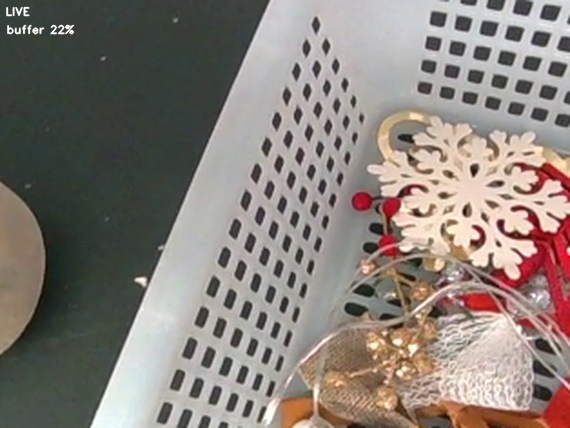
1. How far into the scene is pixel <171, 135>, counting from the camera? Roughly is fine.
Approximately 14 inches.
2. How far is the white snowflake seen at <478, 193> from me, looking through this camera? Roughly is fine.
Approximately 12 inches.
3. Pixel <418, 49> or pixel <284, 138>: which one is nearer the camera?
Pixel <284, 138>.
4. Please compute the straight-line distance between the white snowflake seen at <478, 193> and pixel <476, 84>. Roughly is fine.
Approximately 2 inches.
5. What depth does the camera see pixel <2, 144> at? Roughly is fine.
Approximately 14 inches.
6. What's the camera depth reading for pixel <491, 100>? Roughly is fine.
Approximately 13 inches.
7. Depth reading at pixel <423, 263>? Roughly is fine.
Approximately 12 inches.
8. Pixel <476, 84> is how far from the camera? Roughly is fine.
Approximately 12 inches.
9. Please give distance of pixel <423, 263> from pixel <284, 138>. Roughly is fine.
Approximately 3 inches.
